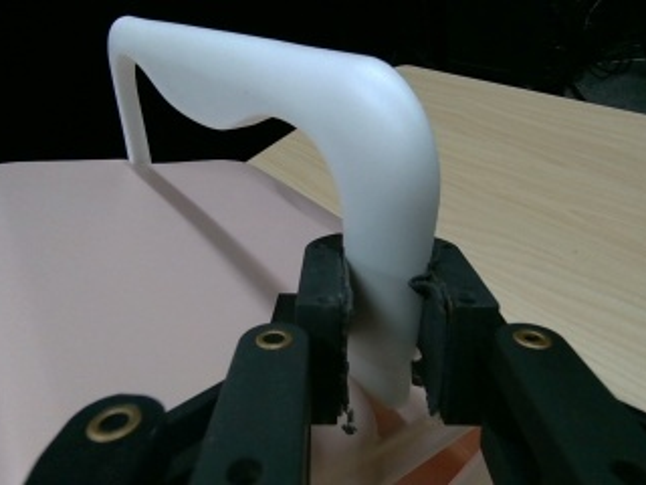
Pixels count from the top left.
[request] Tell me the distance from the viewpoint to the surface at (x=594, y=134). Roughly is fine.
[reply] 45 cm or so.
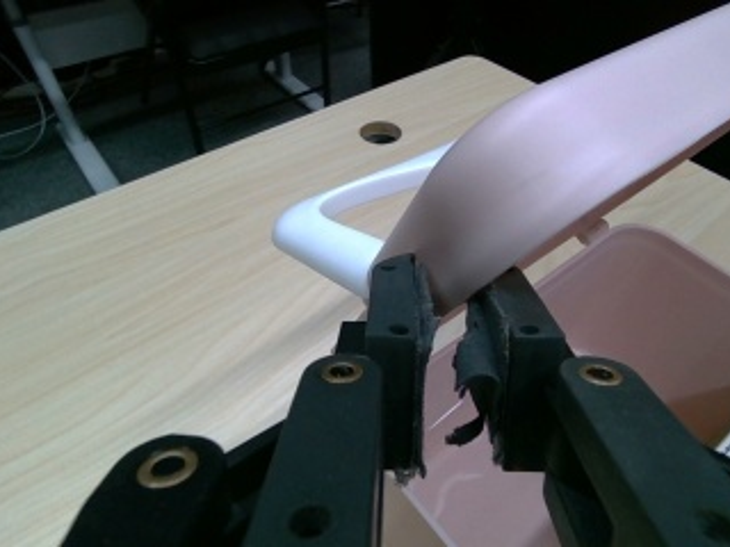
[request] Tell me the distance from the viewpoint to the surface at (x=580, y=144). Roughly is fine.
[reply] 9 cm or so.
